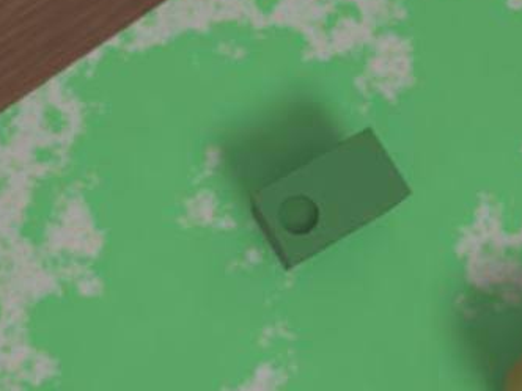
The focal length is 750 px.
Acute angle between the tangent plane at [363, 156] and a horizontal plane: 0 deg
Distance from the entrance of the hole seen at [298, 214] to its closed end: 0.8 cm
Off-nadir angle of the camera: 9 deg
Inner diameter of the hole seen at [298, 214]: 2.4 cm
